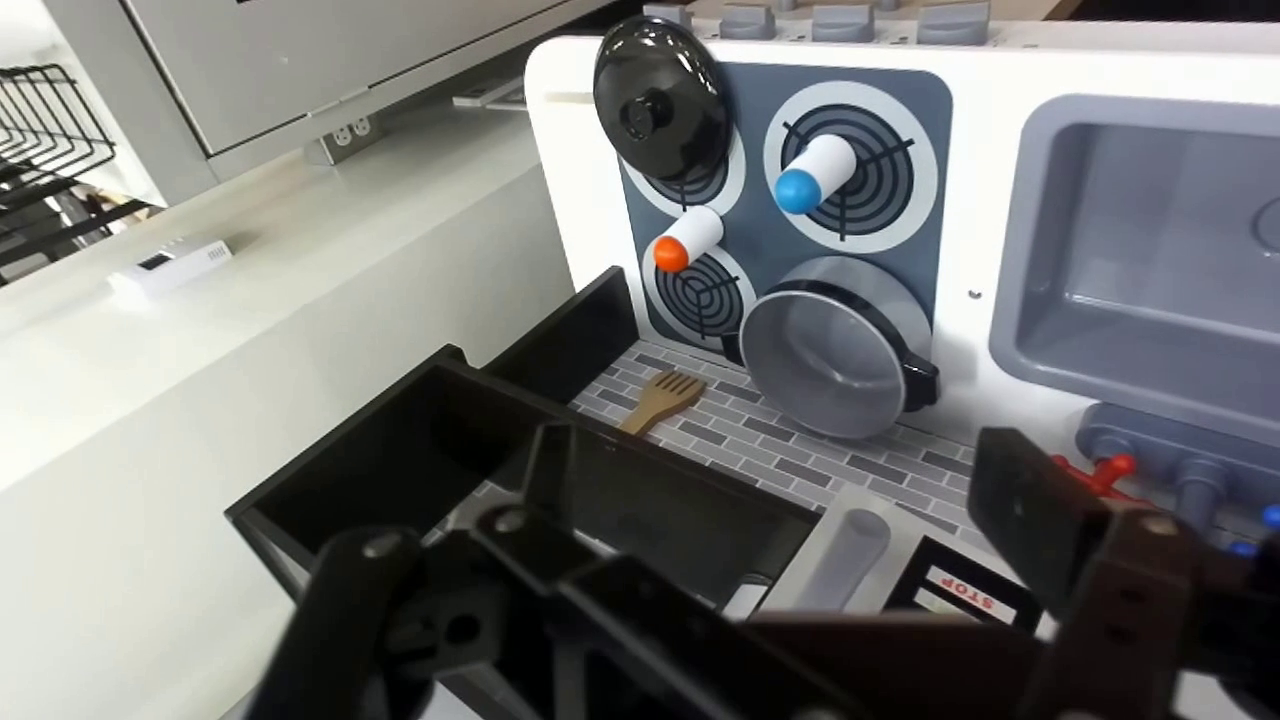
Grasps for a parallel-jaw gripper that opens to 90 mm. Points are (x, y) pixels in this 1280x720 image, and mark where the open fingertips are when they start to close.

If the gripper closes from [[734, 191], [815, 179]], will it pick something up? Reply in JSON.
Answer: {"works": false, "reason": "finger_hits_object"}

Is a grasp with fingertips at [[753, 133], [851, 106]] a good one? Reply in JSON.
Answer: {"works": false, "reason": "misses"}

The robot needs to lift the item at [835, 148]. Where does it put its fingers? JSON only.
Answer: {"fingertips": [[788, 142], [842, 206]]}

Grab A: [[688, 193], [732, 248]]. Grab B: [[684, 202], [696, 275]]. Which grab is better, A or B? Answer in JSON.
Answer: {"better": "B", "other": "misses"}

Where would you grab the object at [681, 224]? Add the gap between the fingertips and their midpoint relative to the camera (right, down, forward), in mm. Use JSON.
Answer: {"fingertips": [[667, 213], [708, 265]], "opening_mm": 51, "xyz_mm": [37, -95, 563]}

